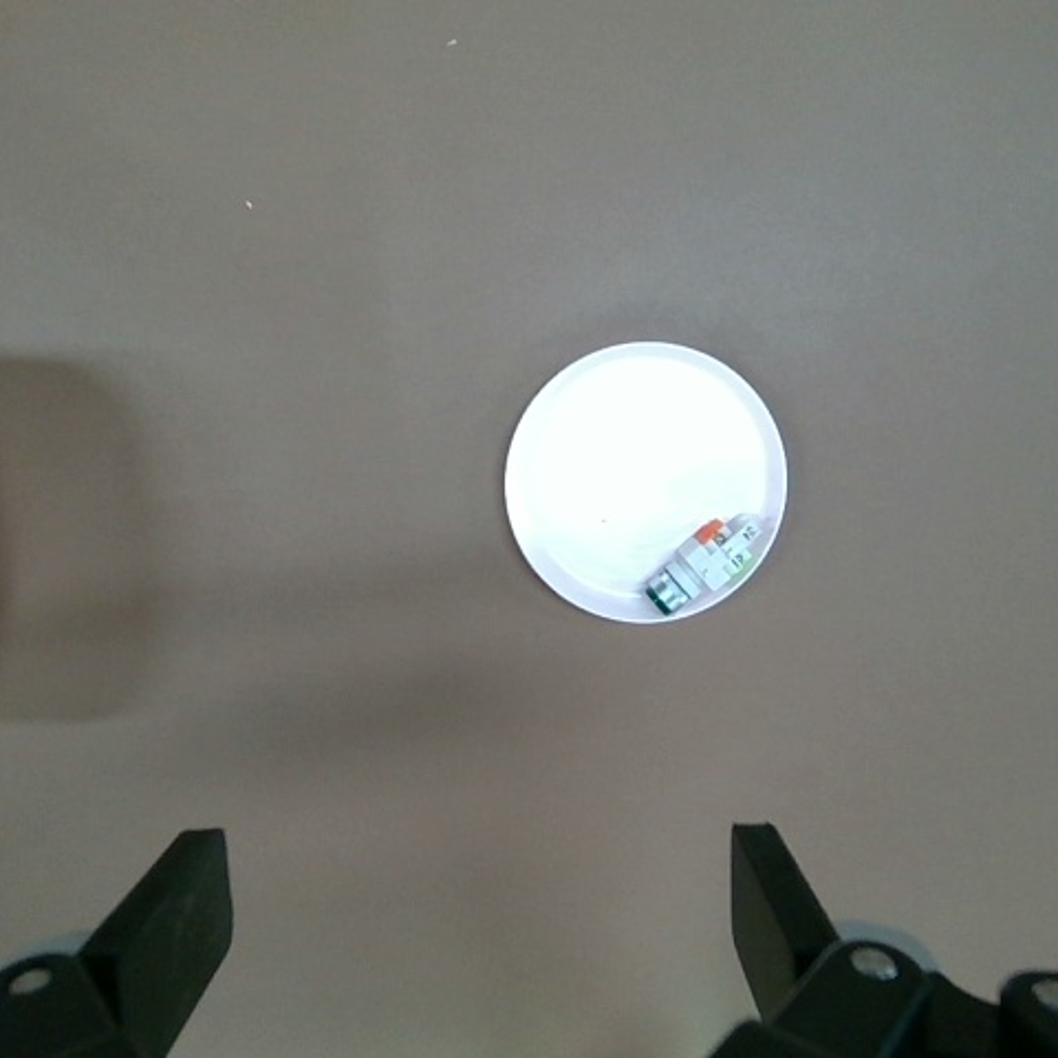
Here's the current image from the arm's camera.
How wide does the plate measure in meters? 0.188
